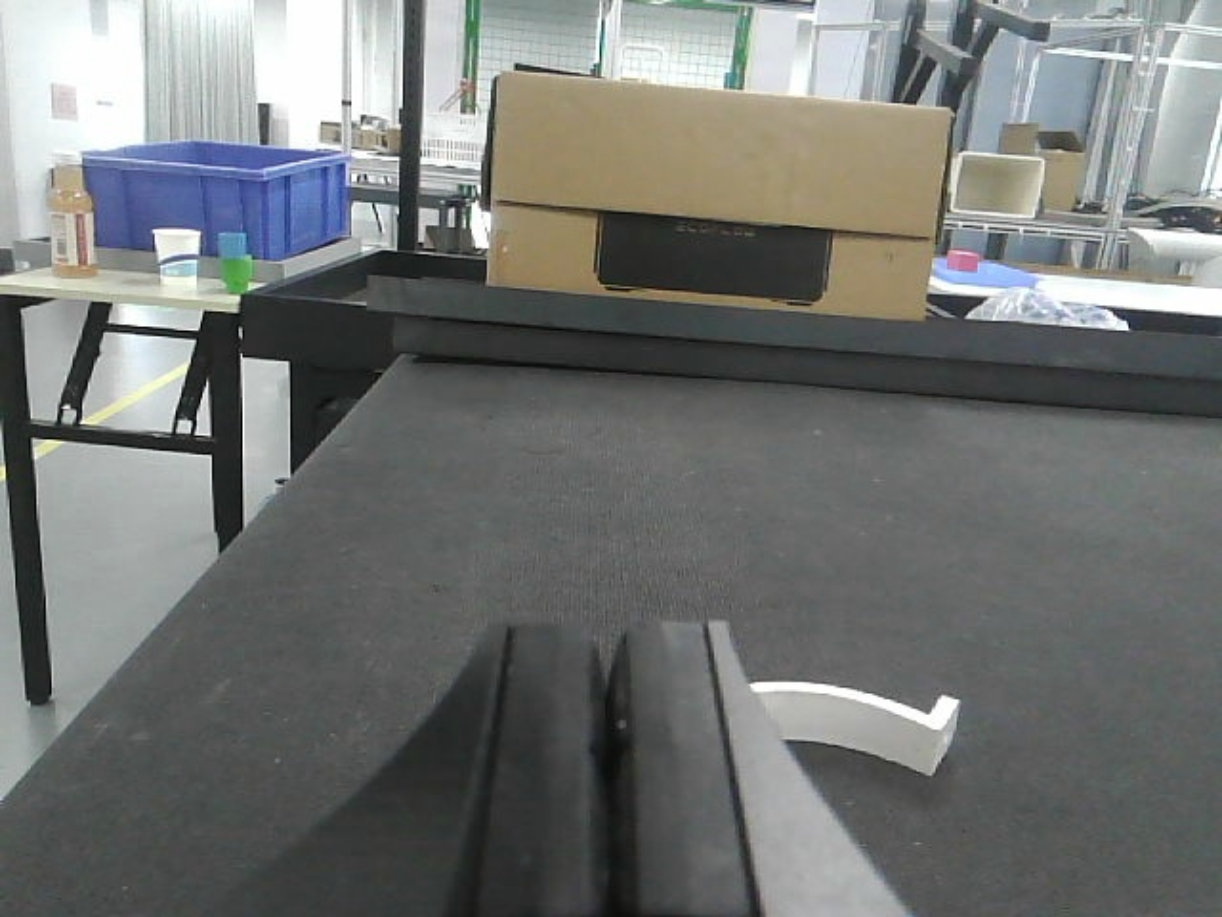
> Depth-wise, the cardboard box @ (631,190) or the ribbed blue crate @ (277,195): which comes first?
The cardboard box, I think.
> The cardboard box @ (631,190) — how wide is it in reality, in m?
About 0.210 metres.
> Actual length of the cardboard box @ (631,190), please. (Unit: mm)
Around 455 millimetres long.
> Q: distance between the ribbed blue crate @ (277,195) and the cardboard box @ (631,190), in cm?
Best guess: 80.2 centimetres.
